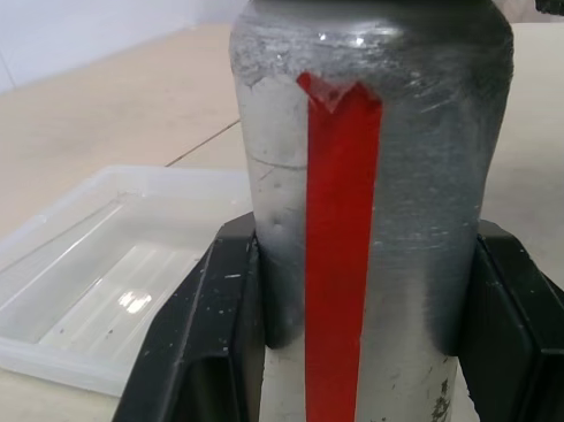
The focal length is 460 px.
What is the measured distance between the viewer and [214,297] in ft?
0.228

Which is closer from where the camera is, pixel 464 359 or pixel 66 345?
pixel 464 359

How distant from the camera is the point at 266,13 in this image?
62mm

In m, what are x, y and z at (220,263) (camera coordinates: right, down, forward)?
(-0.010, 0.009, 0.077)

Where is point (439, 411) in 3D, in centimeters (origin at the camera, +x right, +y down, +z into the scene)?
(3.2, 4.1, 9.1)

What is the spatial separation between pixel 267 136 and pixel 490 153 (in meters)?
0.034

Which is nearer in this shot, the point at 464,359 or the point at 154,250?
the point at 464,359

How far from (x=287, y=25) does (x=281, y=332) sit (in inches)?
2.10

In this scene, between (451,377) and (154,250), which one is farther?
(154,250)

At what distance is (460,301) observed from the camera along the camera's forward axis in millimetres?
78

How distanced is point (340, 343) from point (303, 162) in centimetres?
3.2

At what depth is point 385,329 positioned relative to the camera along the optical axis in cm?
7.3

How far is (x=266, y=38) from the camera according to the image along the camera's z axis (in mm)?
61

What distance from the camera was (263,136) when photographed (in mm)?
67

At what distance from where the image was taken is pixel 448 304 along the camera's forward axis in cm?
7.5

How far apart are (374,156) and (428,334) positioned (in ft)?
0.116

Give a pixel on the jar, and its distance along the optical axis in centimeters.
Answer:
(367,209), 6.3 centimeters

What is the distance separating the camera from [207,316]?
0.066 m
